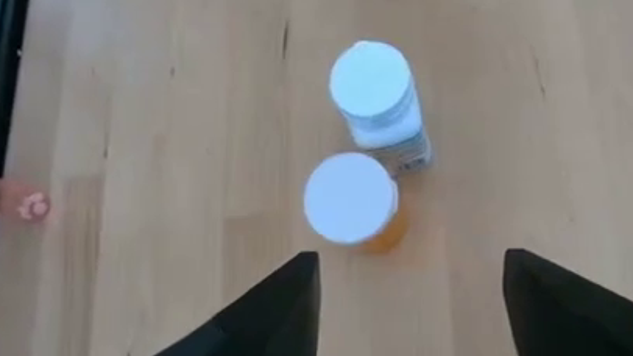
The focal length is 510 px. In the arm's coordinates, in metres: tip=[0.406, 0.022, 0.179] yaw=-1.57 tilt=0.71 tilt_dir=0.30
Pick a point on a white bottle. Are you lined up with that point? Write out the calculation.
White bottle: at (374, 91)
Spot straight below the gripper: (471, 322)
Offset right in the picture ≈ -0.034 m
Offset up in the picture ≈ 0.101 m
Picture right, in the arm's axes = (cos(yaw), sin(yaw)) = (cos(-1.57), sin(-1.57)) = (0.001, -1.000)
Picture up, in the arm's axes = (-sin(yaw), cos(yaw)) = (1.000, 0.001)
Move = offset right × picture right + offset up × picture up = -0.034 × (0.001, -1.000) + 0.101 × (1.000, 0.001) = (0.101, 0.034) m
Target = tip + move = (0.406, 0.022) + (0.101, 0.034) = (0.507, 0.056) m
Distance to move = √(0.101² + 0.034²) = 0.107 m
Lined up (within 0.02 m)? 0.107 ≥ 0.02, so no
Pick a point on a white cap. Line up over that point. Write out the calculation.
White cap: at (350, 195)
Spot straight below the gripper: (471, 322)
Offset right in the picture ≈ -0.051 m
Offset up in the picture ≈ 0.057 m
Picture right, in the arm's axes = (cos(yaw), sin(yaw)) = (cos(-1.57), sin(-1.57)) = (0.001, -1.000)
Picture up, in the arm's axes = (-sin(yaw), cos(yaw)) = (1.000, 0.001)
Move = offset right × picture right + offset up × picture up = -0.051 × (0.001, -1.000) + 0.057 × (1.000, 0.001) = (0.057, 0.051) m
Target = tip + move = (0.406, 0.022) + (0.057, 0.051) = (0.463, 0.073) m
Distance to move = √(0.057² + 0.051²) = 0.076 m
Lined up already (within 0.02 m)? 0.076 ≥ 0.02, so no
